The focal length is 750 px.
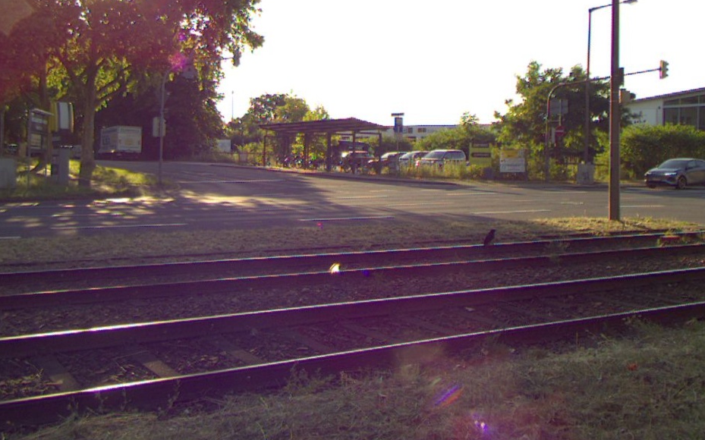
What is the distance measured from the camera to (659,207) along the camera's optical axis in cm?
2261

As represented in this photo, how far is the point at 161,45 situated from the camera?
42.6 m

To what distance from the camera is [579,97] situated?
4619cm

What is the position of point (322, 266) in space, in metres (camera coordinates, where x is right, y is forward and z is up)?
(-0.43, 10.48, -0.62)

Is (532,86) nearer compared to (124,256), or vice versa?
(124,256)

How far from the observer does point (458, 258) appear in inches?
426

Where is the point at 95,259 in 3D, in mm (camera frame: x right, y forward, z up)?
(-3464, 9805, -527)

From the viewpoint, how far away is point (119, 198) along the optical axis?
23337mm

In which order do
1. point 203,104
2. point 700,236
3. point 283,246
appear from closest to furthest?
point 283,246, point 700,236, point 203,104

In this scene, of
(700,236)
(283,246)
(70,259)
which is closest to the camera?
(70,259)

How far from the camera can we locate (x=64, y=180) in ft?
94.7

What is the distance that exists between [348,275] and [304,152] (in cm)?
4721

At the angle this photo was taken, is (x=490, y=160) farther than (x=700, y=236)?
Yes

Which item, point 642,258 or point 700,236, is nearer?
point 642,258

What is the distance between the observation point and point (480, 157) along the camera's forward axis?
1765 inches

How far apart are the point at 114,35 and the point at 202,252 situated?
32997 mm

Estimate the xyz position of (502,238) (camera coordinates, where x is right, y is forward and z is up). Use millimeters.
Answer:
(2596, 13576, -295)

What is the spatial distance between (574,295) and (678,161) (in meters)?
38.0

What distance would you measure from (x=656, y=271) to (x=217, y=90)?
70.6 metres

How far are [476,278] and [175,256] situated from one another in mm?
4153

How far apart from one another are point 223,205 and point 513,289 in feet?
45.1

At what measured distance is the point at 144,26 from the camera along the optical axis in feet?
112

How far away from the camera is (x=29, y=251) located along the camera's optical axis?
976 centimetres
